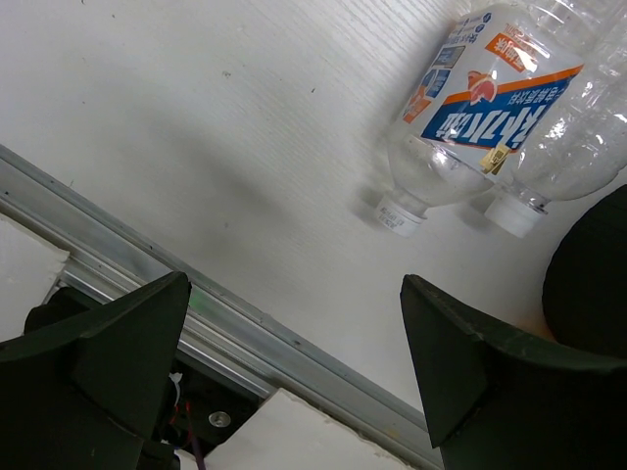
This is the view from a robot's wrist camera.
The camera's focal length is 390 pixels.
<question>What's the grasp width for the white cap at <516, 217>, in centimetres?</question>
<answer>2.0 cm</answer>
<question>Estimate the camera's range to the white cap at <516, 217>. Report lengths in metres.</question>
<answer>0.245 m</answer>
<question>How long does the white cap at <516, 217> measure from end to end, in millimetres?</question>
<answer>29 mm</answer>
